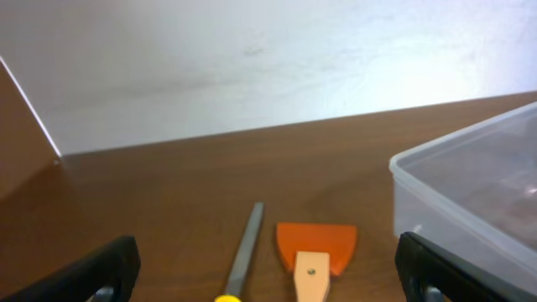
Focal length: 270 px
Up/down (gripper camera) from the gripper axis to the wooden handle: down
gripper lateral delta to the wooden handle: right 2 inches
L/R offset from the gripper to the orange scraper: right 2 inches
